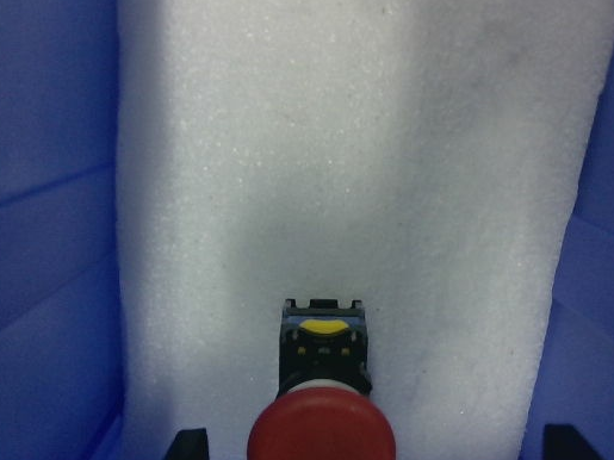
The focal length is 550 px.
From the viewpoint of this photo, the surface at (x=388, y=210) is 20.0 centimeters away.
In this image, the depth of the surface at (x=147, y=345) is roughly 21.1 centimeters.
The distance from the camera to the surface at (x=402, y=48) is 18.8 centimeters.
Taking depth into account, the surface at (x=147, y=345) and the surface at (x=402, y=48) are 14.2 centimeters apart.
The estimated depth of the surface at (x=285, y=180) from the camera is 19.8 centimeters.
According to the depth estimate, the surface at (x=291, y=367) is 17.2 centimeters from the camera.
